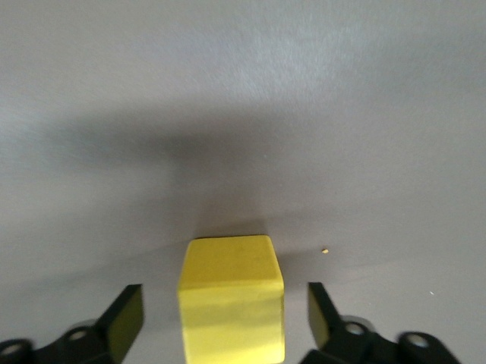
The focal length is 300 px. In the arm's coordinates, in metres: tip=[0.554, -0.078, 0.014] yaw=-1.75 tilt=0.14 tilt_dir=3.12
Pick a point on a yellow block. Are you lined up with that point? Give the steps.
Yellow block: at (231, 282)
Where the gripper would land: (225, 290)
Offset right in the image ≈ 0.004 m
Offset up in the image ≈ 0.024 m
Image right, in the arm's axes = (cos(yaw), sin(yaw)) = (cos(-1.75), sin(-1.75)) = (-0.178, -0.984)
Image up, in the arm's axes = (-sin(yaw), cos(yaw)) = (0.984, -0.178)
Move = offset right × image right + offset up × image up = 0.004 × (-0.178, -0.984) + 0.024 × (0.984, -0.178) = (0.023, -0.008) m
Goal = tip + move = (0.554, -0.078) + (0.023, -0.008) = (0.577, -0.086) m
Length of the move = √(0.023² + (-0.008)²) = 0.024 m
Lined up (within 0.02 m)? 0.024 ≥ 0.02, so no
